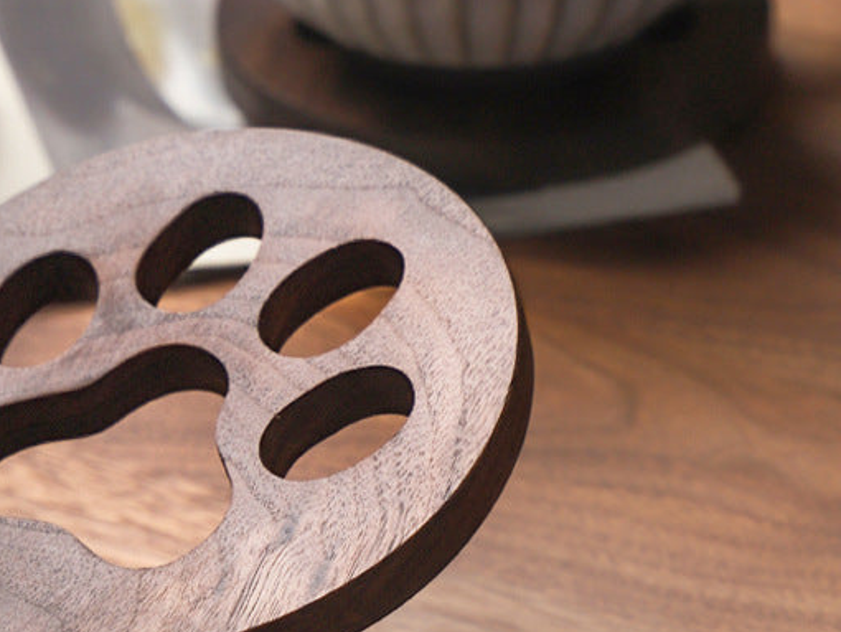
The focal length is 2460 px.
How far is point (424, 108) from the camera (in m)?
0.45
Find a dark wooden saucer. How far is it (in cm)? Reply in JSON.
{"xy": [510, 106], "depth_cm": 45.2}
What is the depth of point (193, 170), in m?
0.37
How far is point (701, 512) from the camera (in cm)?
38.2
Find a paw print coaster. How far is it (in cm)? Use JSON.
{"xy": [228, 352], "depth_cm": 34.8}
